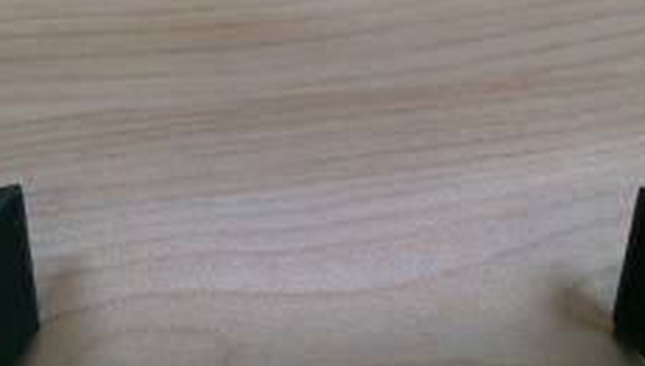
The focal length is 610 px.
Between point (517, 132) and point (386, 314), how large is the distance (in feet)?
0.14

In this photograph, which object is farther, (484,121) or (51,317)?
(484,121)

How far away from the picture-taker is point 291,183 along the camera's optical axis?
0.360 feet

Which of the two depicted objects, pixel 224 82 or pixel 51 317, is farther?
pixel 224 82

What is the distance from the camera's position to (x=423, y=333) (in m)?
0.10

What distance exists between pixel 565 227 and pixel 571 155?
0.049ft

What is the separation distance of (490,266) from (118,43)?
0.08m

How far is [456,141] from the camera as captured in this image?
0.381ft

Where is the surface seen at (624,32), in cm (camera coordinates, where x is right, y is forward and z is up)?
(6.2, 13.0, 3.1)

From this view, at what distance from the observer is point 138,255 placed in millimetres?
102

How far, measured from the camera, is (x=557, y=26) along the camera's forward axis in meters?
0.13

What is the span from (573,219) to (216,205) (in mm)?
63

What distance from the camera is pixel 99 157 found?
10.9 cm

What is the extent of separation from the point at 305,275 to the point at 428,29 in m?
0.06

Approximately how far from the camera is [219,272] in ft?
0.33

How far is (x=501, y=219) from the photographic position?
0.11 m

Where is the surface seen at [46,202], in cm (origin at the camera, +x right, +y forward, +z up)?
(-5.0, 10.5, -0.4)

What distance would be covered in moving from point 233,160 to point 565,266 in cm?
6.1

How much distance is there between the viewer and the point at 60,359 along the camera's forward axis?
0.307ft

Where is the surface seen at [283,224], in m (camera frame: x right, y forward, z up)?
(-0.007, 0.106, -0.007)

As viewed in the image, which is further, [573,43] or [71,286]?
[573,43]
